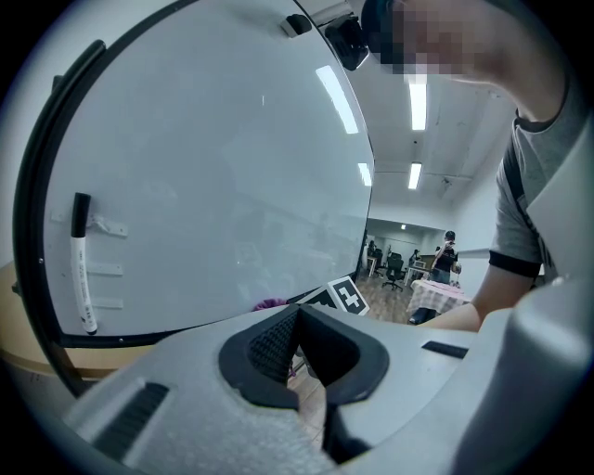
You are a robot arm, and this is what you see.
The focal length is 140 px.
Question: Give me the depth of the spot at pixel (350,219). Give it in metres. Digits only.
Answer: 0.630

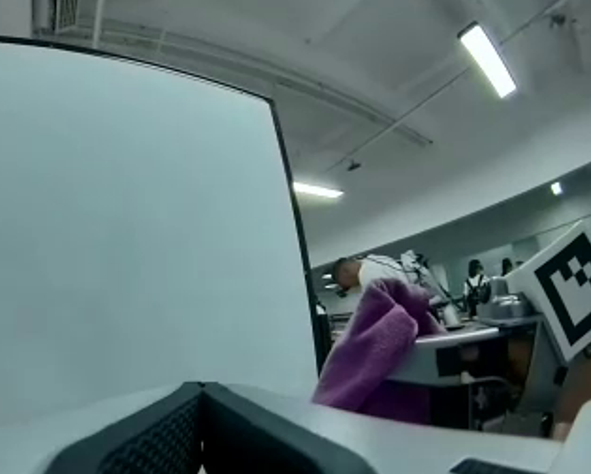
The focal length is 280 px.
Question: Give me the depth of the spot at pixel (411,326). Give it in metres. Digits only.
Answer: 0.201

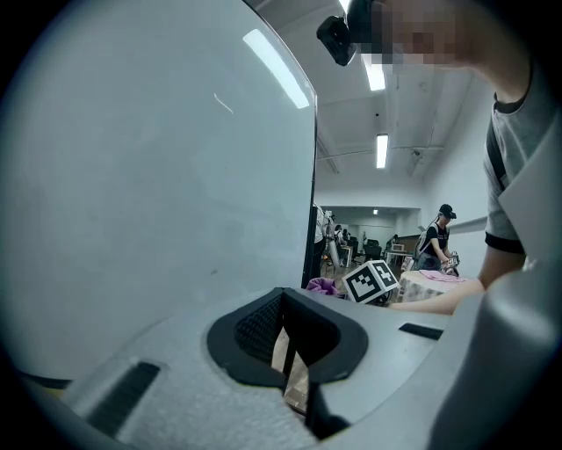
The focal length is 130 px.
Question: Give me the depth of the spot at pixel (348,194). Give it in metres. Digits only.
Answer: 4.106

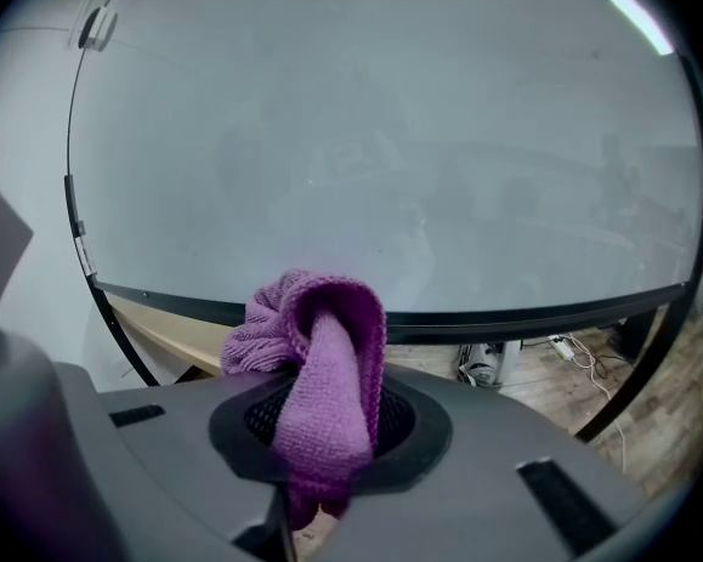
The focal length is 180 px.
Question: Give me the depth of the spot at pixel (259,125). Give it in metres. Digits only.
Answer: 0.180

